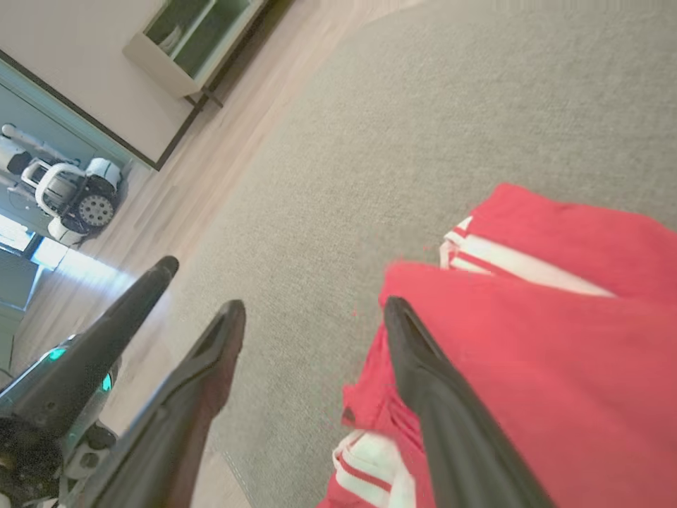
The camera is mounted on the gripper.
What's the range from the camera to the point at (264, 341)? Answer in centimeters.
27.7cm

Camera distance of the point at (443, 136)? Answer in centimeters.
25.5cm

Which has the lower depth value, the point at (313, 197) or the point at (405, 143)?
the point at (405, 143)

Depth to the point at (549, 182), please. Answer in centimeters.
18.6cm

